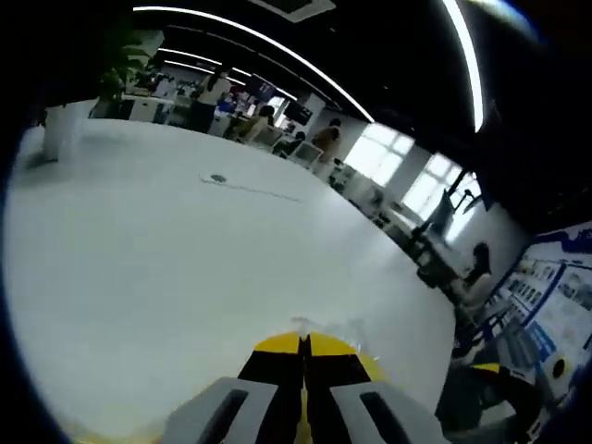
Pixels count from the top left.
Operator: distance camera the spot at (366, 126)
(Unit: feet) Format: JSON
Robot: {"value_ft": 16.0}
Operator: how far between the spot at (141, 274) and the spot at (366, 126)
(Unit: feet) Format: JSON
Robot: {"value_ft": 20.3}
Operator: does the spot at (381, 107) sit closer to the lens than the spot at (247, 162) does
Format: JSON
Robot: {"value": false}
